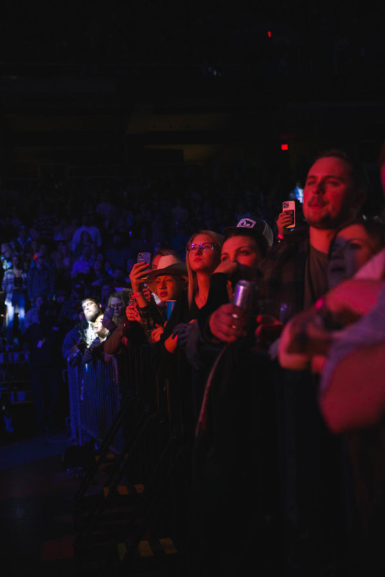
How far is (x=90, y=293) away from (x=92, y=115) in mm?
13702

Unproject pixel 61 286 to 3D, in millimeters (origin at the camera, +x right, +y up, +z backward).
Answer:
(-2548, 44, -11930)

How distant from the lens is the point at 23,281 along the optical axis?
39.0 ft

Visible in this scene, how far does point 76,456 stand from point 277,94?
16701 mm

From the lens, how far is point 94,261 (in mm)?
11453

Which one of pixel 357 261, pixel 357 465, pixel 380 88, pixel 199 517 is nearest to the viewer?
pixel 357 465

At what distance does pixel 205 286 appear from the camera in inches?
141

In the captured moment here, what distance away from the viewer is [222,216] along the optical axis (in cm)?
1418

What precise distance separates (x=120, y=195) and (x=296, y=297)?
1430 cm

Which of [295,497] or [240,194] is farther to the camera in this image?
[240,194]

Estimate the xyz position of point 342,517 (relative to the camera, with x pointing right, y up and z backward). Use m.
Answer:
(0.39, -0.60, -1.60)

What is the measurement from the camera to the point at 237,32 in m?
20.7

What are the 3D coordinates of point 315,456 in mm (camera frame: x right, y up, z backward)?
(332, -455, -1660)

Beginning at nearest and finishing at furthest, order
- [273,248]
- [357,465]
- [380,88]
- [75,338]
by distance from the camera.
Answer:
[357,465], [273,248], [75,338], [380,88]

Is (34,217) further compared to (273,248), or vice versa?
(34,217)

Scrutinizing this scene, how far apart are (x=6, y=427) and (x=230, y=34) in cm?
1585

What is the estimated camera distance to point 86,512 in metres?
4.72

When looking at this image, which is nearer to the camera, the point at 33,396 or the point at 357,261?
the point at 357,261

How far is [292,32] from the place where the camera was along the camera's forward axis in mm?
22375

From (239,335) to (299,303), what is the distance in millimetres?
307

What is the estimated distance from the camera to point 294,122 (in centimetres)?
2145

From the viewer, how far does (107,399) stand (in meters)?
6.01

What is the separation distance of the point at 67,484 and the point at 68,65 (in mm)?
16180
